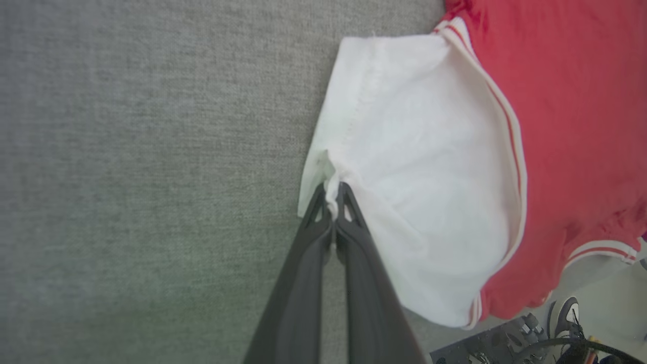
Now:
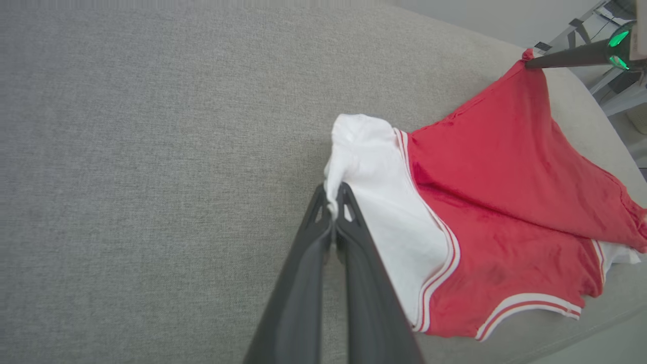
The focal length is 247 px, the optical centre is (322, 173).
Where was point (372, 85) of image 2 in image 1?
out of view
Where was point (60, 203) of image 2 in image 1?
out of view
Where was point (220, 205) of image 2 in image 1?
[177, 81]
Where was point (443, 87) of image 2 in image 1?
out of view
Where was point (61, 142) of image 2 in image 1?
out of view
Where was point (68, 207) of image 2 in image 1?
out of view
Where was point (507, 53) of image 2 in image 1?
out of view
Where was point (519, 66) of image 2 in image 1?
out of view
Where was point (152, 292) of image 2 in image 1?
[60, 245]
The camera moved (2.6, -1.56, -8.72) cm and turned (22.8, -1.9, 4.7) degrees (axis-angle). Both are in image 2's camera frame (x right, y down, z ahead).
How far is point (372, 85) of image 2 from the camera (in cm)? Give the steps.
Same point in image 1: out of view, so can't triangulate
Depth ~ 26.7 cm
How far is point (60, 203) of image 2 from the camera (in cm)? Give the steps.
Same point in image 1: out of view, so can't triangulate
Depth ~ 14.9 cm
